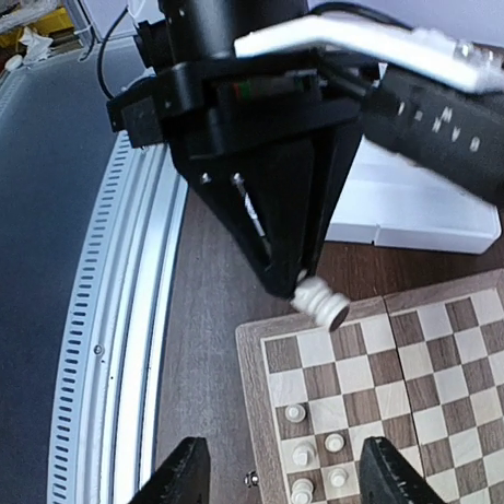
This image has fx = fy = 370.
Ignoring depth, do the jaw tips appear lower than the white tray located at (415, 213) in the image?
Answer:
Yes.
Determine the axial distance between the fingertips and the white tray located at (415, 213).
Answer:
Ignoring sideways offset, the white tray located at (415, 213) is ahead of the fingertips along the tool axis by 324 millimetres.
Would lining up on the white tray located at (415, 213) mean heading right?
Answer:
Yes.
